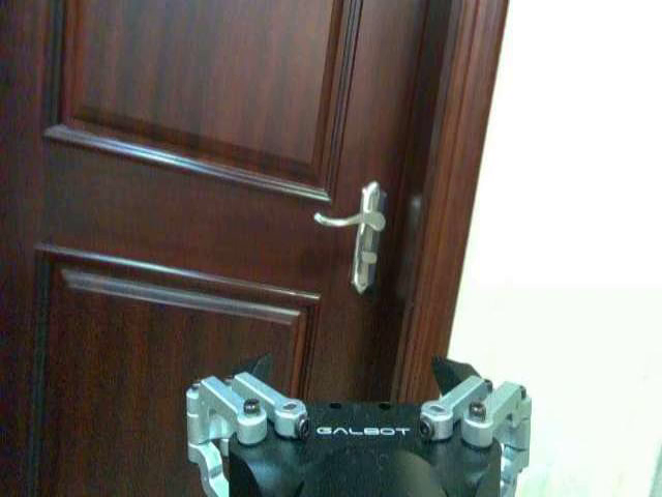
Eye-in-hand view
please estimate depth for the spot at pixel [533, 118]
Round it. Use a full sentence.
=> The distance between the lens and the spot at pixel [533, 118] is 54 cm.
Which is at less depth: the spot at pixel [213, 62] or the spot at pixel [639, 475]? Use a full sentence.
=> Of the spot at pixel [213, 62] and the spot at pixel [639, 475], the camera is closer to the spot at pixel [213, 62].
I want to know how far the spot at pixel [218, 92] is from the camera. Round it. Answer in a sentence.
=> The camera's distance to the spot at pixel [218, 92] comes out to 54 cm.
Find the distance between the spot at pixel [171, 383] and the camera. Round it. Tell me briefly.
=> The depth of the spot at pixel [171, 383] is 58 cm.
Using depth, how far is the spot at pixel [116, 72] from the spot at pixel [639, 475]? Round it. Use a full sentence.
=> The spot at pixel [639, 475] lies at a distance from the spot at pixel [116, 72] of about 106 cm.
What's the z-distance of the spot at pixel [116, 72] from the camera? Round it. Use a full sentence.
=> From the look of it, the spot at pixel [116, 72] is 51 cm from the camera.
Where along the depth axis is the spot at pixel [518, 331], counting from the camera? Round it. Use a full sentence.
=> From the viewpoint of this photo, the spot at pixel [518, 331] is 57 cm away.
